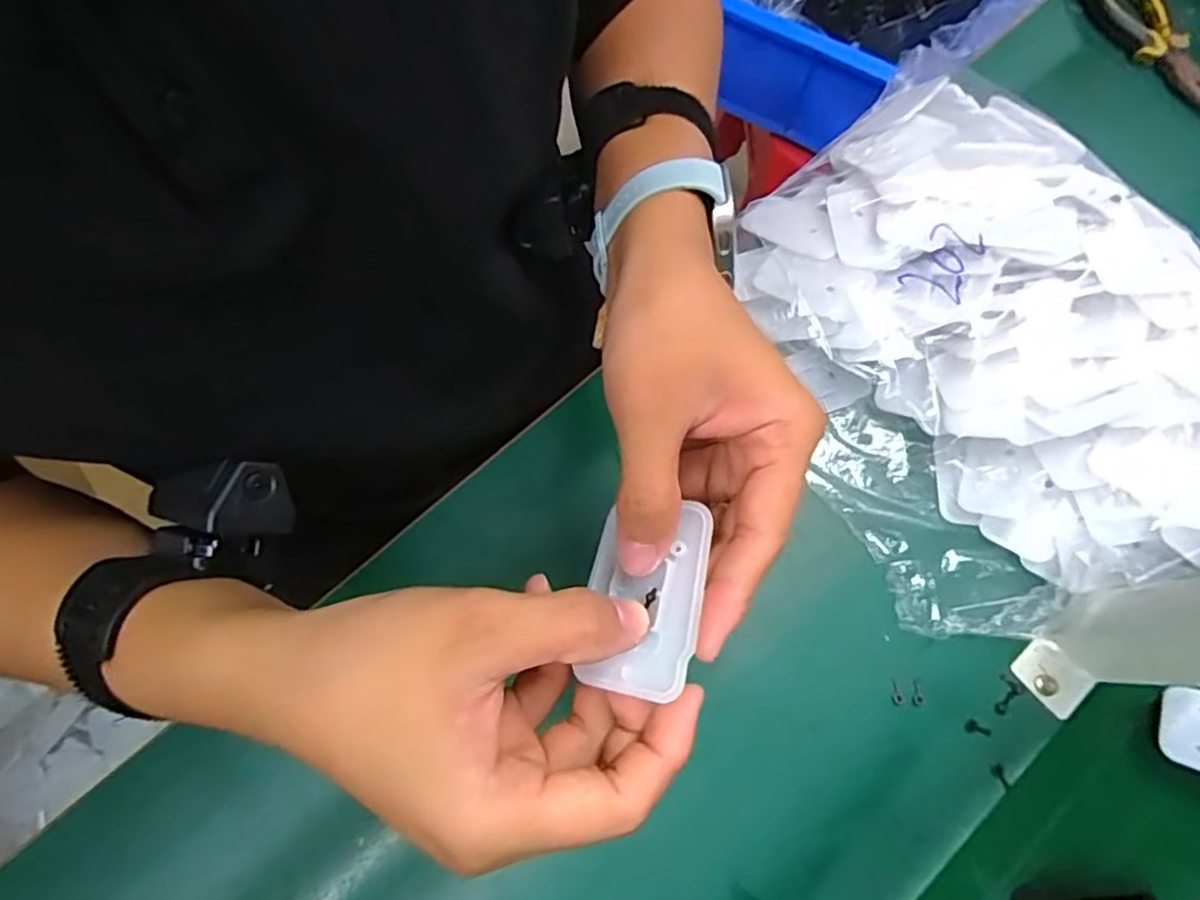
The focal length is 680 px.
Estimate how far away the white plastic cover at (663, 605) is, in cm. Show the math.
Endpoints: (687, 501), (654, 704)
True size: about 7.2 cm
Size in pixels = sqrt((687 - 654)^2 + (704 - 501)^2) = 206 px
Distance = focal length * true size / size in pixels = 680 * 7.2 / 206 = 23.8 cm
